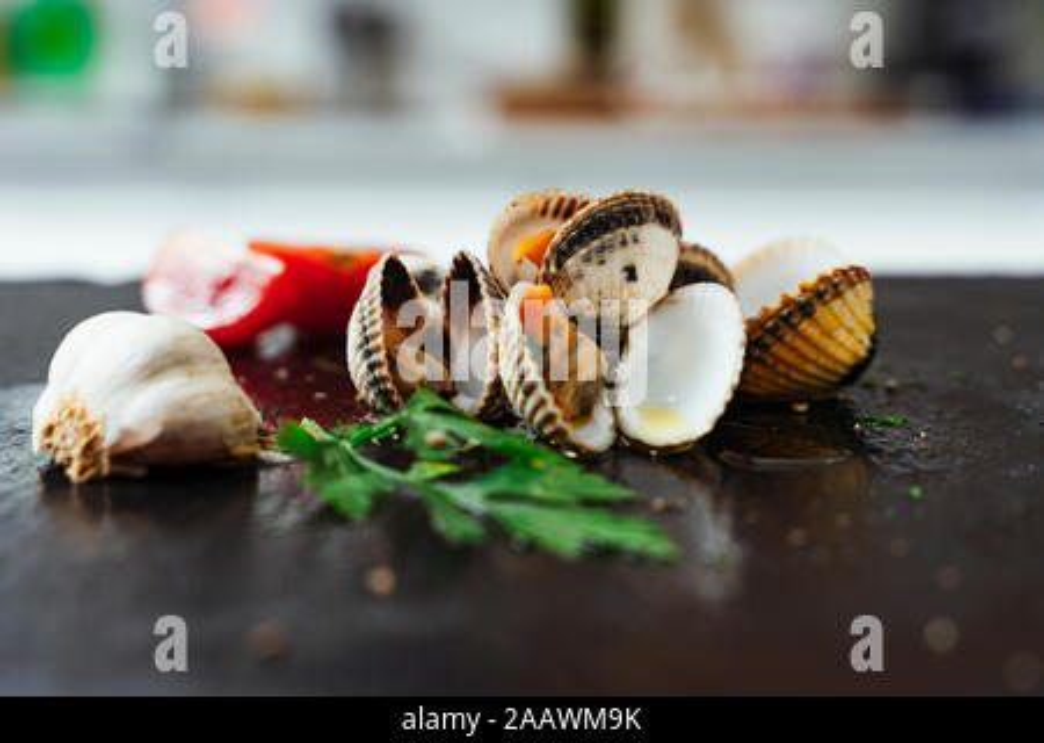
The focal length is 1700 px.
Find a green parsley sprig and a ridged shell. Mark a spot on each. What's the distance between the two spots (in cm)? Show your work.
Green parsley sprig: pixel (467, 481), depth ≈ 31.3 cm
Ridged shell: pixel (539, 388), depth ≈ 31.7 cm
Gap in the image plane ≈ 2.2 cm
Depth gap = 31.7 - 31.3 = 0.4 cm
Total distance = √(gap in the image plane² + depth gap²) = √(2.2² + 0.4²) = 2.2 cm
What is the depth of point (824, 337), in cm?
35.0
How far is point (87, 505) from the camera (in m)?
0.31
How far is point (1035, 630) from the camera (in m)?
0.27
